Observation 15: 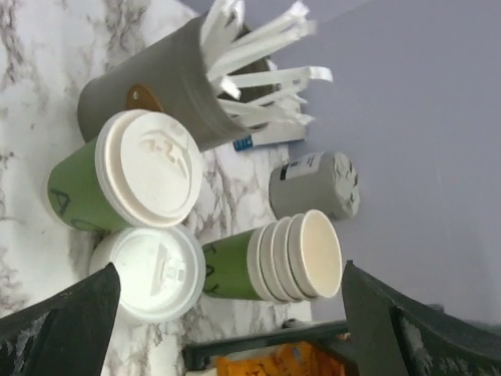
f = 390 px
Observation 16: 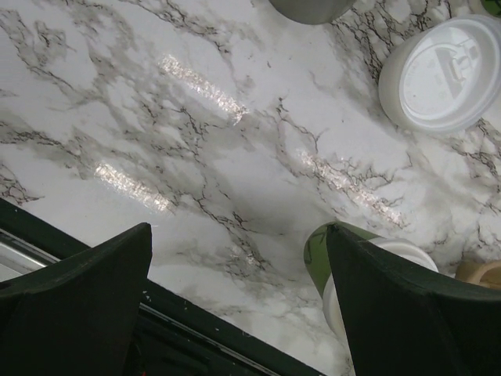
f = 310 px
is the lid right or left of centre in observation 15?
left

